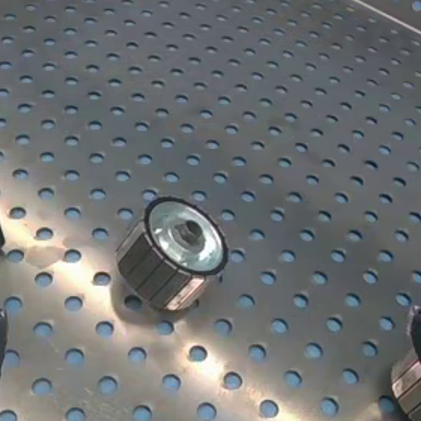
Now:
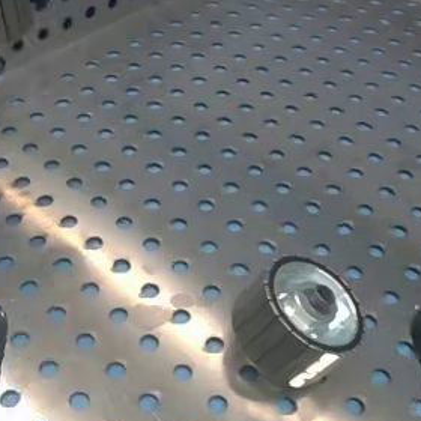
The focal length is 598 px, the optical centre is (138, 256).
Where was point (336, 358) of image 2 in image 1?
[202, 282]
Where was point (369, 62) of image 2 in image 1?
[247, 30]
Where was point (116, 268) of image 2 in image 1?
[12, 215]
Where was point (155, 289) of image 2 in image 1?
[49, 232]
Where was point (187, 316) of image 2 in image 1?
[77, 255]
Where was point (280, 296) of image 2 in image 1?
[155, 231]
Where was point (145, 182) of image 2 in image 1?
[39, 137]
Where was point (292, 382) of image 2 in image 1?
[168, 306]
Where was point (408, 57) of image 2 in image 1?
[282, 26]
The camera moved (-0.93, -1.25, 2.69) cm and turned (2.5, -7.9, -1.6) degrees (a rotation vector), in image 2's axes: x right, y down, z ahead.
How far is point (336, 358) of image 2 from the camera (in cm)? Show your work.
Same point in image 1: (202, 282)
Lens distortion: small
With the camera's turn undone = (202, 282) rotated by (-2.5, 7.9, 1.6) degrees = (286, 312)
Disparity in x = 286 - 336 = -50 px
Pixels from centre = 286 - 138 = 148 px
Depth = (focal length · move right - pixels from centre · move ahead) / disparity = (598 · (-0.93) - 148 · 2.69) / (-50) = (-556.14 - 398.12) / (-50) = -954.26 / (-50) = 19.1 cm
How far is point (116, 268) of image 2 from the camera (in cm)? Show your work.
Same point in image 1: (12, 215)
Lens distortion: small
With the camera's turn undone = (12, 215) rotated by (-2.5, 7.9, 1.6) degrees = (97, 239)
Disparity in y = 239 - 268 = -29 px
Pixels from centre = 239 - 256 = -17 px
Depth = (focal length · move down - pixels from centre · move ahead) / disparity = (598 · (-1.25) - (-17) · 2.69) / (-29) = (-747.5 - (-45.73)) / (-29) = -701.77 / (-29) = 24.2 cm
